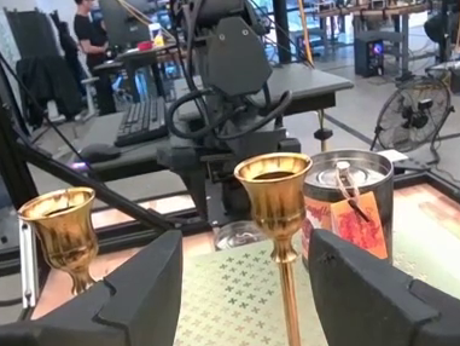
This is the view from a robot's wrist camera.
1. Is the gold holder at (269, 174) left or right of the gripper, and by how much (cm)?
Right 1.4 centimetres.
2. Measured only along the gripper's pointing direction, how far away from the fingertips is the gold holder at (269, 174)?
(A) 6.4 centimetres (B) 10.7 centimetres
A
